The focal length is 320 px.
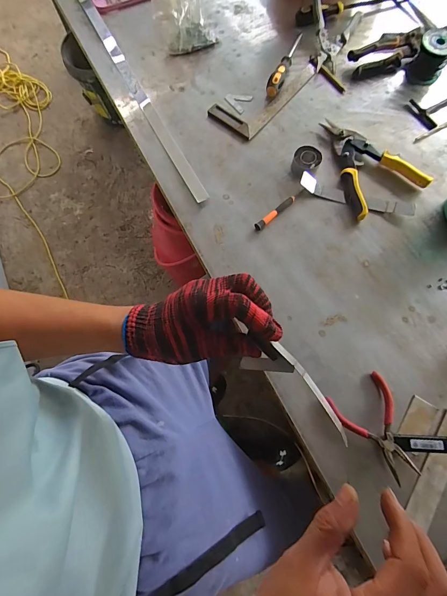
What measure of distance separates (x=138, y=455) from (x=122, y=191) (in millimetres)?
1359

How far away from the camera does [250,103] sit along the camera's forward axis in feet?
2.263

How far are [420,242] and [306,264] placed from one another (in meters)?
0.218

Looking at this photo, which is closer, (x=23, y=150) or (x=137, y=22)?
(x=137, y=22)

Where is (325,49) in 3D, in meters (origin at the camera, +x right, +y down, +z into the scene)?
(0.227, -0.552, 0.713)

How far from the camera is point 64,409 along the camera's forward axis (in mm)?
341

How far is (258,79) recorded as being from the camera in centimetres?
70.7

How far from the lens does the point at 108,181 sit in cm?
154.9

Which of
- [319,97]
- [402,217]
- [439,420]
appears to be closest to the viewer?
[439,420]

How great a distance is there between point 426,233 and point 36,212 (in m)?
1.588

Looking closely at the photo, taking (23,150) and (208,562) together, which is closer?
(208,562)

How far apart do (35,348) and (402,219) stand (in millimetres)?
630

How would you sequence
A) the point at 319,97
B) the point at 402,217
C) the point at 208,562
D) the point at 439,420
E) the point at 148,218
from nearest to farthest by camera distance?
the point at 208,562
the point at 439,420
the point at 402,217
the point at 319,97
the point at 148,218

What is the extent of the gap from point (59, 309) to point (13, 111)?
1.893 m

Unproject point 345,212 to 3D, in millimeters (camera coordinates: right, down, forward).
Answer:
(234, -163, 613)

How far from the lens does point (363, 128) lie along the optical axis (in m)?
0.668

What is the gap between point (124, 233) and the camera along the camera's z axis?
4.774ft

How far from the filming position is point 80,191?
1.522 meters

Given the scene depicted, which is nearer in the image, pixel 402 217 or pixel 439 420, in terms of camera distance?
pixel 439 420

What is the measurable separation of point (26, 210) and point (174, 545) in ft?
5.192

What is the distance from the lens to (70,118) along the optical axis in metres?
1.631

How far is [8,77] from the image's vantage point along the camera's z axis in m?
1.674

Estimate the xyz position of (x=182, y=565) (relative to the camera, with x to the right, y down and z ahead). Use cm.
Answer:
(-5.2, 34.1, 41.0)
